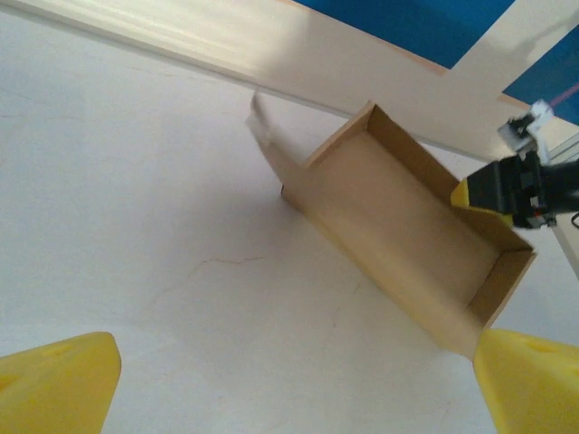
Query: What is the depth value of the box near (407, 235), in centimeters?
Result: about 46.4 cm
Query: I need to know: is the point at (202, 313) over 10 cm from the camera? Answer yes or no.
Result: yes
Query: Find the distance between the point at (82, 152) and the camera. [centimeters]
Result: about 37.2 cm
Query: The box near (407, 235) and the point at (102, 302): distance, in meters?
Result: about 0.356 m
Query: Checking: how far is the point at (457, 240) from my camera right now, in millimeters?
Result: about 475 mm
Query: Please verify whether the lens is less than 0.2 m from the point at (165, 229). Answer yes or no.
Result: no
